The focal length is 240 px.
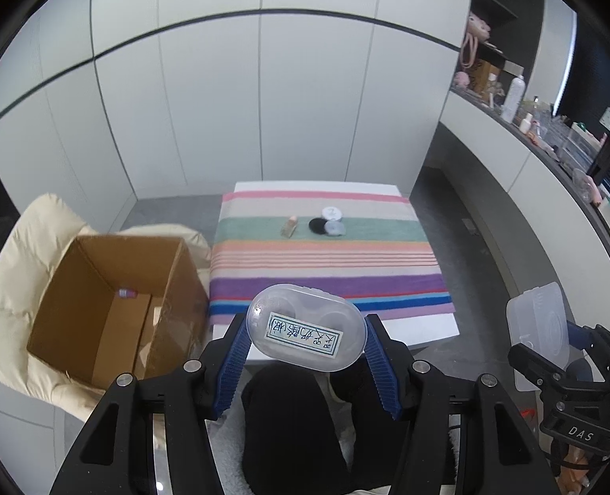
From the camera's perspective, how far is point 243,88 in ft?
3.008

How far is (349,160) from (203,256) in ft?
3.188

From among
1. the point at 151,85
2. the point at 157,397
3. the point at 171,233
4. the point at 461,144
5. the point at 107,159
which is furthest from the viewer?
the point at 461,144

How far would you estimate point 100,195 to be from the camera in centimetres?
97.0

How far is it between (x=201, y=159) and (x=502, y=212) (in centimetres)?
183.7

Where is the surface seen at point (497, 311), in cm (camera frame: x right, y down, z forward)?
(105.3, 33.7, 99.4)

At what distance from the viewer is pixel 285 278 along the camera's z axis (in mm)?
533

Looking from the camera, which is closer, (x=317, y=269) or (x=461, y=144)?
(x=317, y=269)

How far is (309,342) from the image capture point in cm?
10.7

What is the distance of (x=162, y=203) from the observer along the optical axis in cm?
133.3

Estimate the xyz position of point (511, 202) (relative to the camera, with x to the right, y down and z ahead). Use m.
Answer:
(1.259, -0.297, 1.075)

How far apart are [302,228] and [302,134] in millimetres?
710

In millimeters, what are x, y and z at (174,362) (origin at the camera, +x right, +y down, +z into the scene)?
(-197, 170, 299)

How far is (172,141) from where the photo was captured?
1086 millimetres

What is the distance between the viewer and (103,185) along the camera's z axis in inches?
38.82

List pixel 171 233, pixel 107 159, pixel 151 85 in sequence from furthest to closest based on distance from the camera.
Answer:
pixel 107 159, pixel 151 85, pixel 171 233

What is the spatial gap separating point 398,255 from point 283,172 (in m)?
0.896

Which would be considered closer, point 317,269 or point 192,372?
point 192,372

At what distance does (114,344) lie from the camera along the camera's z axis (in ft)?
1.350

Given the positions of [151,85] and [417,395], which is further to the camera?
[151,85]

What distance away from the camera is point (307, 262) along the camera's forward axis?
0.565 meters

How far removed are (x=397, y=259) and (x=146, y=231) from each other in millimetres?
629

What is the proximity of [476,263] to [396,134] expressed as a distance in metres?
0.876
